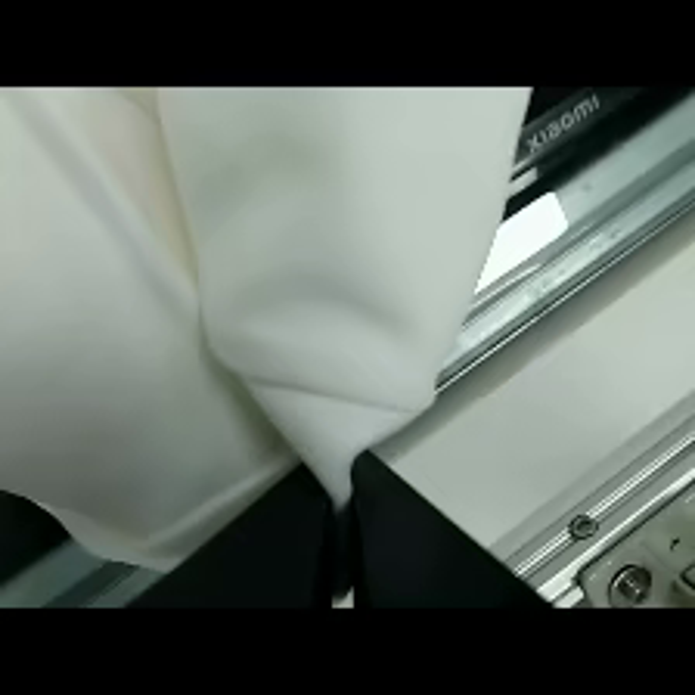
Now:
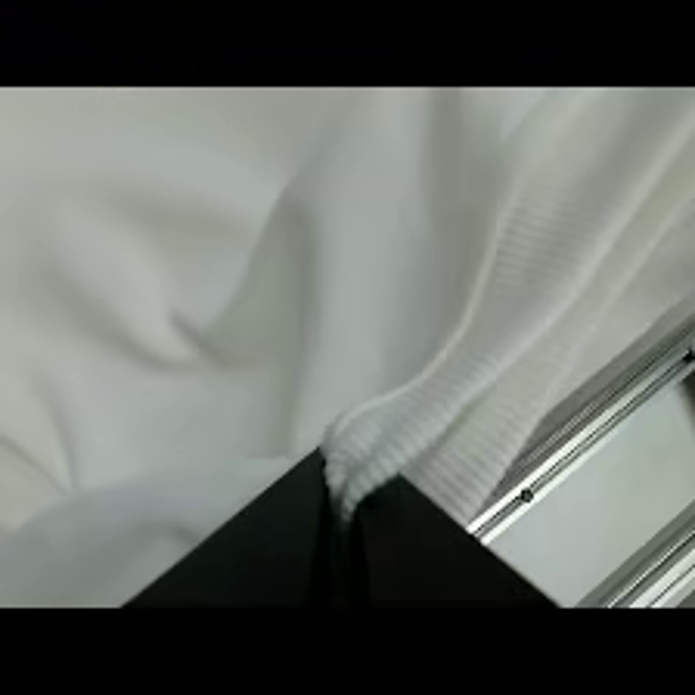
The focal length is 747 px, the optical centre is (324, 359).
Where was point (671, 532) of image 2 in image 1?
out of view
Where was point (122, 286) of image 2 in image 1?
out of view
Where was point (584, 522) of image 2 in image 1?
out of view
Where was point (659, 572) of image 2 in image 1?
out of view
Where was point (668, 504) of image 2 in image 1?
out of view
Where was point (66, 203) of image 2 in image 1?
out of view
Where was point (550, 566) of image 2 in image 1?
out of view
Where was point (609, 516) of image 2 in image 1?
out of view
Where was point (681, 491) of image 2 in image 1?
out of view
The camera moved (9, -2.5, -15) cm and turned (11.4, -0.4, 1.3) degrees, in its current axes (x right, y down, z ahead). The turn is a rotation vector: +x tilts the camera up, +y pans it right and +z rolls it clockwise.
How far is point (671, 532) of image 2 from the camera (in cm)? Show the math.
Match in image 1: out of view, so can't triangulate
Depth by eye ≈ 47.0 cm
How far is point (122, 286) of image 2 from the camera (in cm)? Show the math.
Match in image 1: out of view, so can't triangulate
Depth by eye ≈ 33.8 cm
